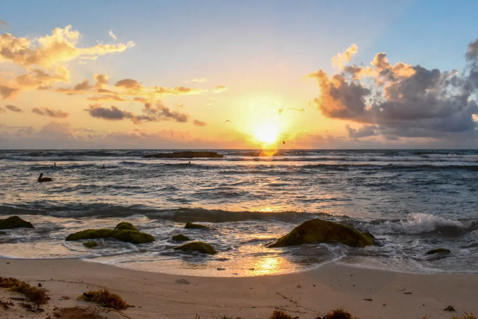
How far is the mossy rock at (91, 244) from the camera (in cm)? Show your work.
Edge pixels: (83, 245), (97, 242)
Real size ≈ 36.0 cm
Size in pixels = √((97 - 83)² + (245 - 242)²) = 14 px
Focal length ≈ 330 px
Distance = focal length × real size / size in pixels = 330 × 36.0 / 14 = 848.6 cm
